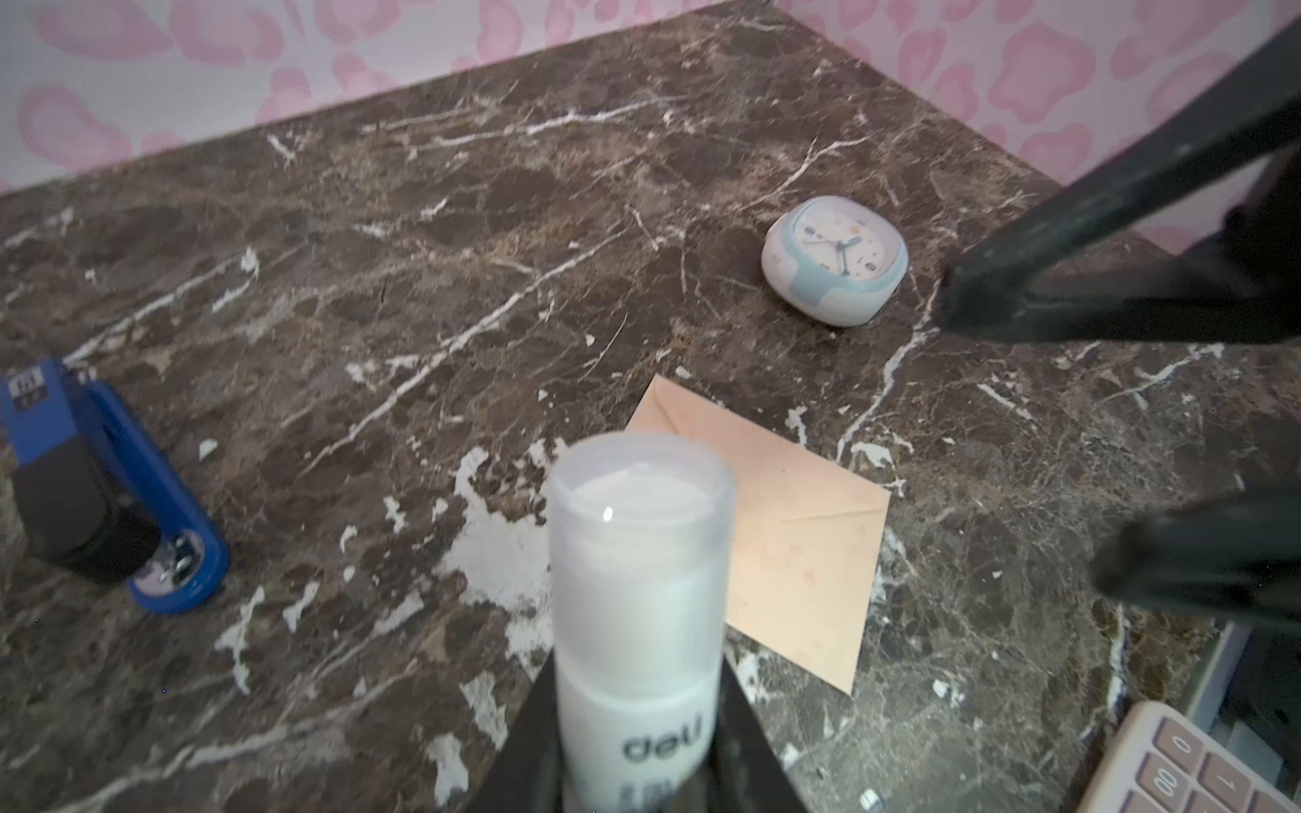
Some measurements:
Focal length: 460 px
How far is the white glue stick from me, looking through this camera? 5.9 cm
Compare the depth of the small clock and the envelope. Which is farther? The small clock
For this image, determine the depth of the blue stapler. 18.4 cm
